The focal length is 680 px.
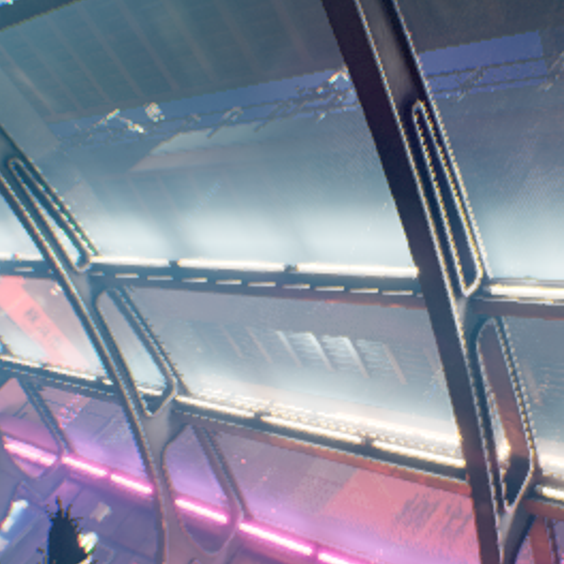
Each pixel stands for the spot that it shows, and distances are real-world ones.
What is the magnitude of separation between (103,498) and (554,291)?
616 inches

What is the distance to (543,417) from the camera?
774 inches

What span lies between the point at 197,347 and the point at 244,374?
348 cm

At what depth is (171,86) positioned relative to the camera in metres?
21.7

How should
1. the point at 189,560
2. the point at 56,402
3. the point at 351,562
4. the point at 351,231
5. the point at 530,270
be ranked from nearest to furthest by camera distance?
the point at 351,562 → the point at 189,560 → the point at 530,270 → the point at 351,231 → the point at 56,402

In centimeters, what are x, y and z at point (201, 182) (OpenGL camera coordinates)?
(-243, 312, -2444)

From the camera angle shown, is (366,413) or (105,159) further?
(105,159)

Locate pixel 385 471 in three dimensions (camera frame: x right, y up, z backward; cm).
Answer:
(149, -270, -932)

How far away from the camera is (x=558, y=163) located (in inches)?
603

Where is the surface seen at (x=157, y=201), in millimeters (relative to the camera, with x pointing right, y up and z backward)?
(-4295, 2698, -26969)

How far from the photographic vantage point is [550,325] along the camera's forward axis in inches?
631

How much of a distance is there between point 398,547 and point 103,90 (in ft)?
57.3

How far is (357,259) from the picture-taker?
21.4m

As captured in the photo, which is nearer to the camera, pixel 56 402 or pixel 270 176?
pixel 270 176

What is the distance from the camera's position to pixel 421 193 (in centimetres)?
590

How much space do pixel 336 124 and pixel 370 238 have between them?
3.41 m

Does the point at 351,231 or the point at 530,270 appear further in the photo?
the point at 351,231

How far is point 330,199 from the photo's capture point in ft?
69.0

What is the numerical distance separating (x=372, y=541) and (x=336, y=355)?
514 inches

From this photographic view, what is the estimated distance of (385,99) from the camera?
5.55 meters

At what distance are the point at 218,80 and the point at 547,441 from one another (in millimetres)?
13872

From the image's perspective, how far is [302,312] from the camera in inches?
891

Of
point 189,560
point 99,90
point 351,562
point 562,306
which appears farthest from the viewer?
point 99,90
